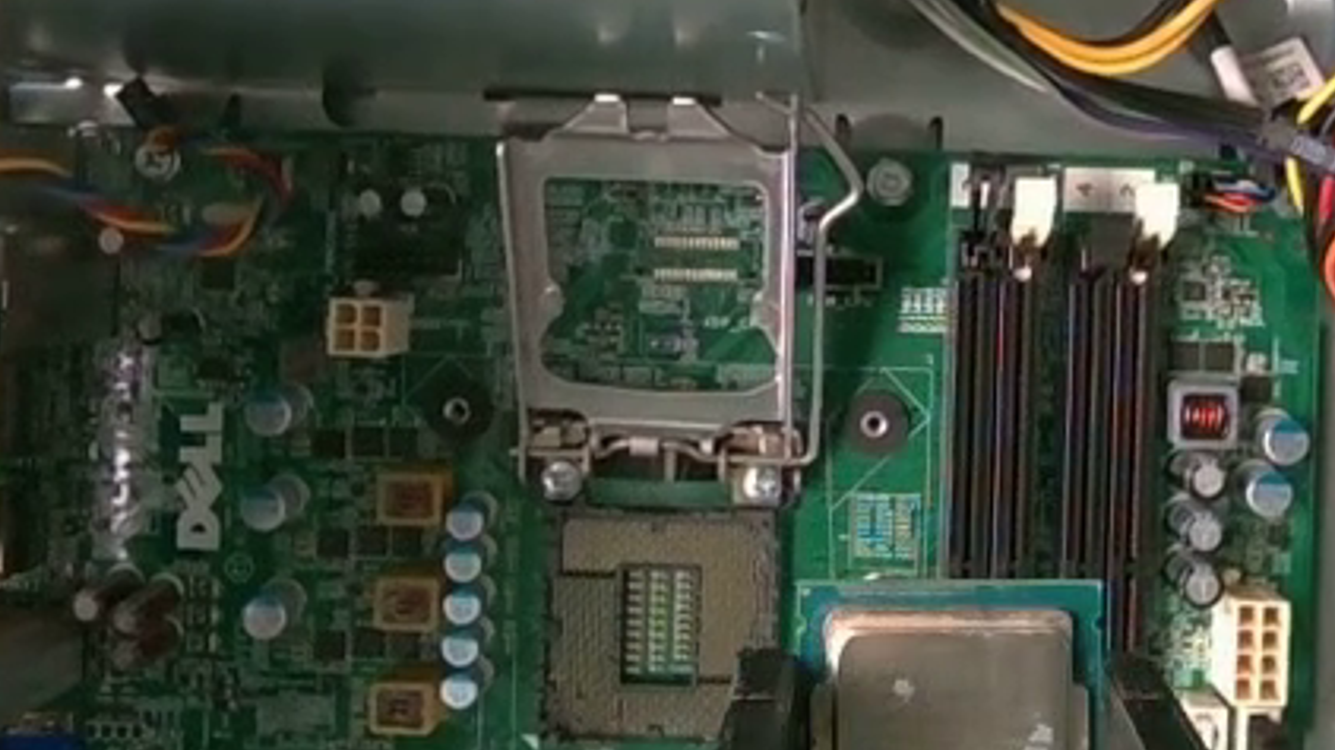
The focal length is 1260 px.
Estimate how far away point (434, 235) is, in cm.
22.4
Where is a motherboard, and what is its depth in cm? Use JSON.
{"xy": [321, 561], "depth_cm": 22.3}
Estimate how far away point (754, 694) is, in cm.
14.2
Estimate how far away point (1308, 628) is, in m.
0.229
